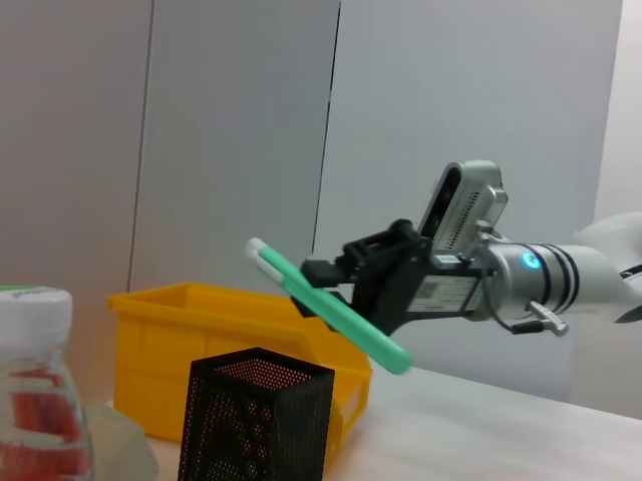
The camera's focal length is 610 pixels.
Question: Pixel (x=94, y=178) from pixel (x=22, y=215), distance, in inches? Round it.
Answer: Approx. 3 inches

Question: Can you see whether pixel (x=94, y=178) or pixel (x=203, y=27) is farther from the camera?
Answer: Pixel (x=203, y=27)

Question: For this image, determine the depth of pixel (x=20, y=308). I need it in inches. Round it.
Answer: Approx. 9 inches

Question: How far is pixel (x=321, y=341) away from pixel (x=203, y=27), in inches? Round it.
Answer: Approx. 15 inches

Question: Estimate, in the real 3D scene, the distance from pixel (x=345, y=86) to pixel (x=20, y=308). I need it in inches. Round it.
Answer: Approx. 32 inches

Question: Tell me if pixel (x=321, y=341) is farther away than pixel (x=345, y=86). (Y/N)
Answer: N

